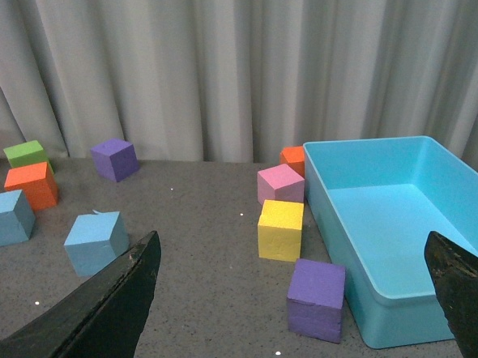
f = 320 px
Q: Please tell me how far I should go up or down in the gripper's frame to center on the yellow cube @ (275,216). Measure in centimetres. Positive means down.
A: 20.5
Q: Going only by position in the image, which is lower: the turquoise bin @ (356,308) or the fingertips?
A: the turquoise bin @ (356,308)
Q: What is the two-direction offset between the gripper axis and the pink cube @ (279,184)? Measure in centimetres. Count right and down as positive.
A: [2.3, 20.8]
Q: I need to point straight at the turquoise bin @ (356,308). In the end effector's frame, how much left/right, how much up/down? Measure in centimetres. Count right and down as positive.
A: [9.9, 24.2]
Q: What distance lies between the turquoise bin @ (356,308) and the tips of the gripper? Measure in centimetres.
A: 30.3
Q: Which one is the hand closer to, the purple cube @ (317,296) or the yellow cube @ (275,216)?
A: purple cube
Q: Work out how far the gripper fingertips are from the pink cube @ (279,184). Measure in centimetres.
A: 41.0
